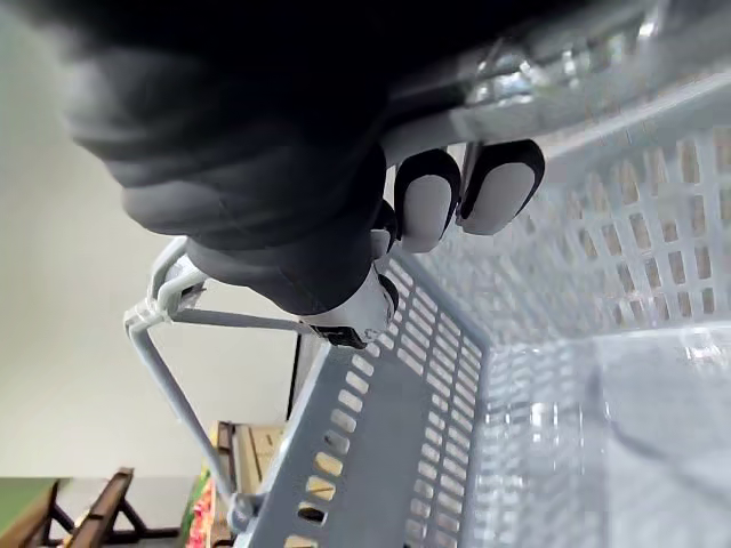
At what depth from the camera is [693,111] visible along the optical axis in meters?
0.148

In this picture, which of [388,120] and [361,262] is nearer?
[388,120]

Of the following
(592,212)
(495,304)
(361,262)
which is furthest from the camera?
(495,304)

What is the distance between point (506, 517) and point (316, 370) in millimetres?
192

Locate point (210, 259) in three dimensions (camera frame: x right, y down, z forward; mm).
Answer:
(-32, -6, 77)

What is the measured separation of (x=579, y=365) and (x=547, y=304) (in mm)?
63

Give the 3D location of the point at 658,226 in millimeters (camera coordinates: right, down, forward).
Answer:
(177, -35, 200)

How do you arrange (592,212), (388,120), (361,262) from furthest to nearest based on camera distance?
(592,212) > (361,262) > (388,120)

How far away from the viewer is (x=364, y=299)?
109 mm

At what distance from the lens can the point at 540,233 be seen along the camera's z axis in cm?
22.9

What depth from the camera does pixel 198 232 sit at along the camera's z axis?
67mm

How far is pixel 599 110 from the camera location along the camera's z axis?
2.45 inches

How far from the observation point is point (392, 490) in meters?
0.245

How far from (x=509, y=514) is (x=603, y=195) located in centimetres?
23.9

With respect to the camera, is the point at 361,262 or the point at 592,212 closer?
the point at 361,262

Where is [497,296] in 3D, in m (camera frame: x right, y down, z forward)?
(0.124, 0.008, 0.301)

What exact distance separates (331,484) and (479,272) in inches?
7.62

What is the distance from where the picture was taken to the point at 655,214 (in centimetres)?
19.5

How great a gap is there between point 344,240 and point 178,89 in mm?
42

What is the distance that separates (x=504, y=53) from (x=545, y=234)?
0.685 feet

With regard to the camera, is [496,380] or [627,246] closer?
[627,246]

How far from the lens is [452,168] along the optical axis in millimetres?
97

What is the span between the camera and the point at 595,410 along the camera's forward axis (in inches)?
10.70
